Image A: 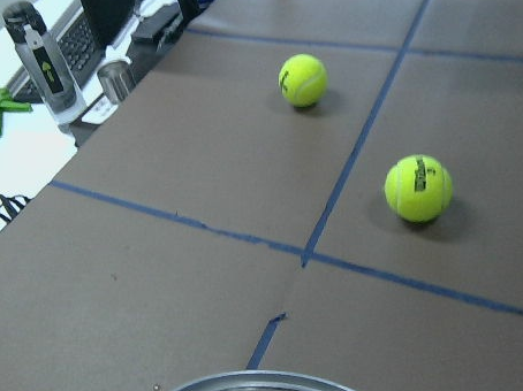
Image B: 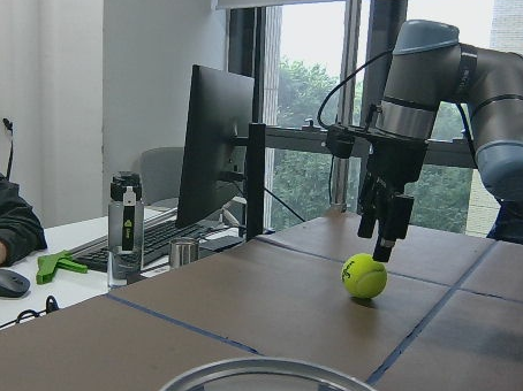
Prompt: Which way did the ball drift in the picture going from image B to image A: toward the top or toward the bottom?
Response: toward the top

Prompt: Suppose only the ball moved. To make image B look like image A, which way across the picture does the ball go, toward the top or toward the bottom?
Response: toward the top

